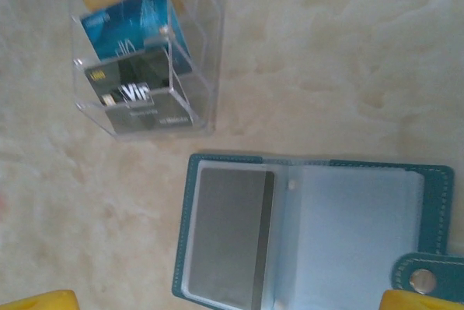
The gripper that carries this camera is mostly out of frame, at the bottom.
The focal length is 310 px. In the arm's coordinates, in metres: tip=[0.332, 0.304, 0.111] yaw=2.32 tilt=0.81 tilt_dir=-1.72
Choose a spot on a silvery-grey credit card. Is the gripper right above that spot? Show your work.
Silvery-grey credit card: at (228, 234)
Spot straight below the gripper: (316, 275)
Gap right in the image ≈ -0.055 m
Gap up in the image ≈ 0.023 m
Image right, in the arm's axes = (cos(yaw), sin(yaw)) = (cos(2.32), sin(2.32)) = (-0.681, 0.732)
Image up, in the arm's axes = (-sin(yaw), cos(yaw)) = (-0.732, -0.681)
Move = gap right * image right + gap up * image up = -0.055 * (-0.681, 0.732) + 0.023 * (-0.732, -0.681) = (0.021, -0.056) m
Goal = tip + move = (0.332, 0.304) + (0.021, -0.056) = (0.353, 0.248) m
Length of the move = sqrt(0.021^2 + (-0.056)^2) = 0.060 m
Lined up (within 0.02 m)? 0.060 >= 0.02, so no
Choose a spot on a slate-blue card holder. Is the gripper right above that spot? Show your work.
Slate-blue card holder: at (313, 249)
Spot straight below the gripper: (316, 275)
Gap right in the image ≈ -0.001 m
Gap up in the image ≈ 0.014 m
Image right, in the arm's axes = (cos(yaw), sin(yaw)) = (cos(2.32), sin(2.32)) = (-0.681, 0.732)
Image up, in the arm's axes = (-sin(yaw), cos(yaw)) = (-0.732, -0.681)
Move = gap right * image right + gap up * image up = -0.001 * (-0.681, 0.732) + 0.014 * (-0.732, -0.681) = (-0.010, -0.010) m
Goal = tip + move = (0.332, 0.304) + (-0.010, -0.010) = (0.322, 0.294) m
Length of the move = sqrt((-0.010)^2 + (-0.010)^2) = 0.014 m
Lined up (within 0.02 m)? 0.014 < 0.02, so yes
